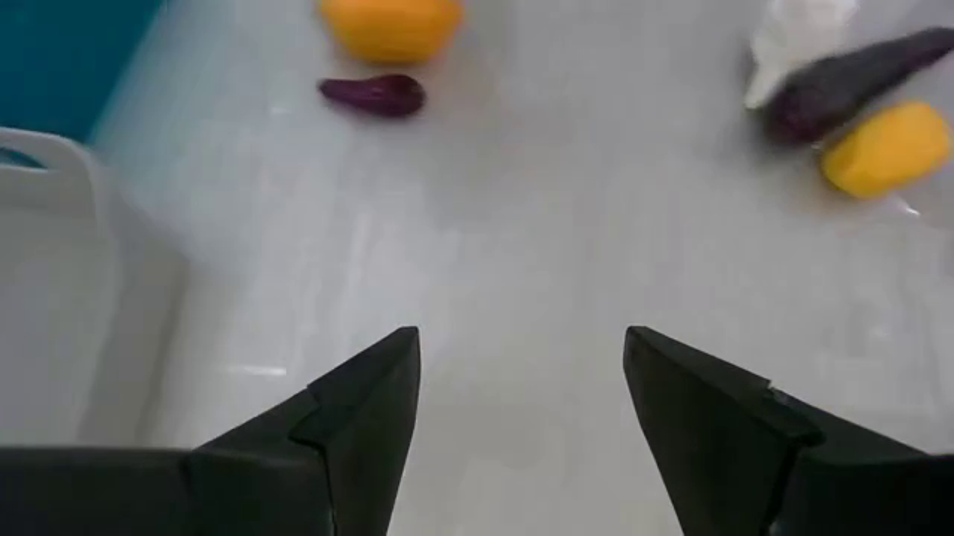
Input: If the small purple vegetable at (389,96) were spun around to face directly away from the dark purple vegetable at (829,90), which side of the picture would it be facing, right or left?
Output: left
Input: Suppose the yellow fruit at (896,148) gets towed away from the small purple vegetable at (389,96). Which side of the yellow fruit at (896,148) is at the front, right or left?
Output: right
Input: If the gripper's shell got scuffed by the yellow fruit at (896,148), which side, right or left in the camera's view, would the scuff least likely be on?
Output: left
